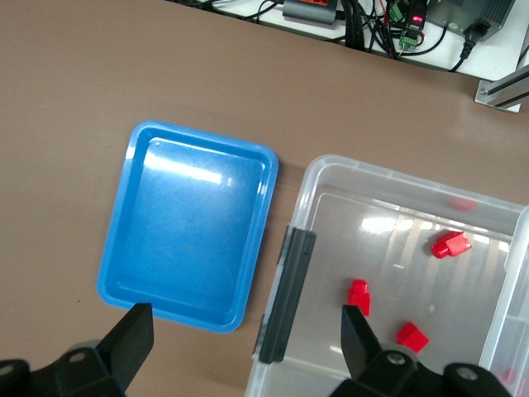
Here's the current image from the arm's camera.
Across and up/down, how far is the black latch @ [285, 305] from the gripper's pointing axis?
right by 3.3 centimeters / down by 9.1 centimeters
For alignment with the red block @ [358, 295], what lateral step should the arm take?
right by 16.4 centimeters
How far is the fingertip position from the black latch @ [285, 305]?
25.6 centimeters
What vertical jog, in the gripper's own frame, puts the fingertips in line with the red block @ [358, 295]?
down by 12.8 centimeters
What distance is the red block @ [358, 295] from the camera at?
54.0 centimeters
